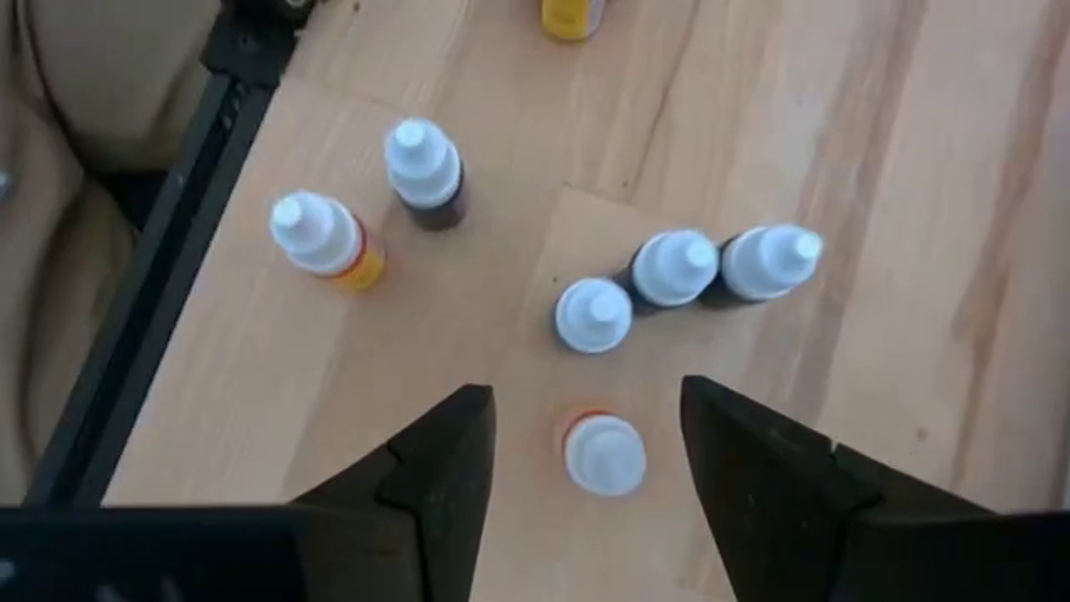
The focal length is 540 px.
[request] Any idea how wide the white cap seen at <592, 315> is (centimeters)?
[reply] 1.7 centimetres
[request] camera to the white cap seen at <592, 315> distance pls
(Unit: centimeters)
[reply] 11.3 centimetres
